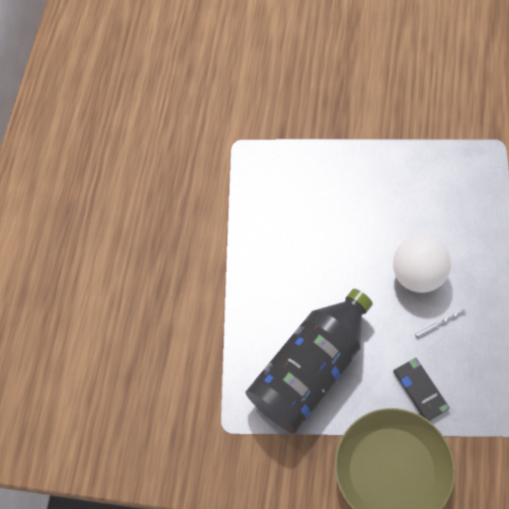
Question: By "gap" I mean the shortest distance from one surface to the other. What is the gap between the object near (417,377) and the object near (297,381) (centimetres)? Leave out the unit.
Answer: 4.6

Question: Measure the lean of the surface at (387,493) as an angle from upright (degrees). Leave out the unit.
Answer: 90

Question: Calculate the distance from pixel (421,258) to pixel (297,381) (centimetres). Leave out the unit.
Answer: 19.9

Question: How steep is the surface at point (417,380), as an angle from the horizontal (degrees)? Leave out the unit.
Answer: 0

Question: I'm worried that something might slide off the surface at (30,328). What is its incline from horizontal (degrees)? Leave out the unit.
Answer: 0

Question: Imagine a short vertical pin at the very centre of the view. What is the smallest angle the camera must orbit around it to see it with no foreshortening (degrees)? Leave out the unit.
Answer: 65

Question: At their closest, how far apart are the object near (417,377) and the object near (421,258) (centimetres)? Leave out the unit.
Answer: 7.5

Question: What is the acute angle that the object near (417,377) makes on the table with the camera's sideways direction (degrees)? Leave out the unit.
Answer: 61

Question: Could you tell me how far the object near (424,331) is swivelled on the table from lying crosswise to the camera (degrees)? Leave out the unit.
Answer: 28

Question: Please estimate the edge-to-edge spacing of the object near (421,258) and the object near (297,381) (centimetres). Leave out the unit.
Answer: 4.5

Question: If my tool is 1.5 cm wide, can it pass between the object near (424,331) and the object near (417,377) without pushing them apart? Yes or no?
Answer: yes

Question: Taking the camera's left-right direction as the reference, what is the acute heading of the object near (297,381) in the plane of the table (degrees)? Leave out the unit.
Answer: 51

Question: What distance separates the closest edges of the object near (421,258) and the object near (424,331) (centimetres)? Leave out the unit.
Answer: 3.6

